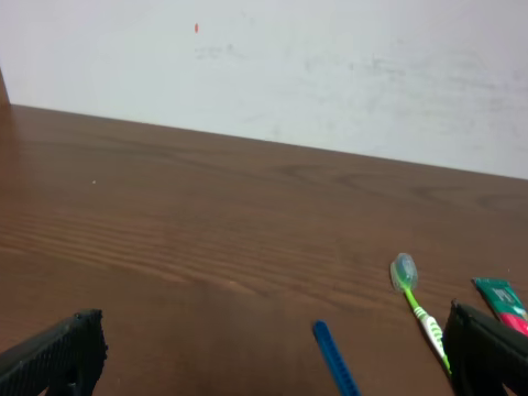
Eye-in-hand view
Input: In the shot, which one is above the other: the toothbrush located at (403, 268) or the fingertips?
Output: the toothbrush located at (403, 268)
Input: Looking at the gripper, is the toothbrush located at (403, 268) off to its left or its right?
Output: right
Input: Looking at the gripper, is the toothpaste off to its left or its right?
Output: right
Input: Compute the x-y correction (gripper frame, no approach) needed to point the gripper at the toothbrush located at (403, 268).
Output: right: 13.0 cm, down: 13.9 cm
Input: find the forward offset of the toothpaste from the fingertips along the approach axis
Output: about 19.7 cm
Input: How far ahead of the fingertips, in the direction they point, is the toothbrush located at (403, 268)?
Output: about 20.7 cm
